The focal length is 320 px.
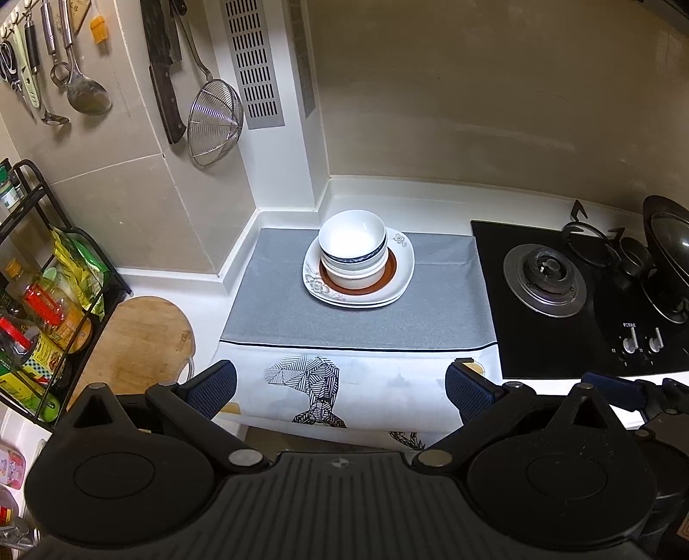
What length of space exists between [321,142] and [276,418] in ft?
1.94

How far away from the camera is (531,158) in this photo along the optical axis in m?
0.63

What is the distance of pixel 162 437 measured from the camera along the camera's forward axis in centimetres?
6.5

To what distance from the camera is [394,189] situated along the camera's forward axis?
77.3cm

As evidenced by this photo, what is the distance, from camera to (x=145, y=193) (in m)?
0.45

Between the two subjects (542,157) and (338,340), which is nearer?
(338,340)

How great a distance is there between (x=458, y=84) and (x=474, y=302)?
1.498ft

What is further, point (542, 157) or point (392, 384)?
point (542, 157)

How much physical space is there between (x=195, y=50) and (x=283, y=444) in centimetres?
62.0

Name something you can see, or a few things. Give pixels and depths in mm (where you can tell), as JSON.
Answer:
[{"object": "round wooden board", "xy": [138, 340], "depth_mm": 560}, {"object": "black gas hob", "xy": [560, 301], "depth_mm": 527}, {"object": "spice rack", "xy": [39, 275]}, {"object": "grey mat", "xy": [276, 310], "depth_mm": 591}]

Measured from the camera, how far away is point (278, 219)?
28.54 inches

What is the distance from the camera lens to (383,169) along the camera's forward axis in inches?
29.40

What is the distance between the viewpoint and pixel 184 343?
1.828ft

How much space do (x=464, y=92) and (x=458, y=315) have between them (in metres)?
0.47

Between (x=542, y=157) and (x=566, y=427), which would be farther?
(x=542, y=157)

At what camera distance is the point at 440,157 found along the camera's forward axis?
69.3 cm

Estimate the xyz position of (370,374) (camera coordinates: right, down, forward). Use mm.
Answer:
(44, 128, 492)

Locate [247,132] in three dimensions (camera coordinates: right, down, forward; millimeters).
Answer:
(-188, -319, 571)
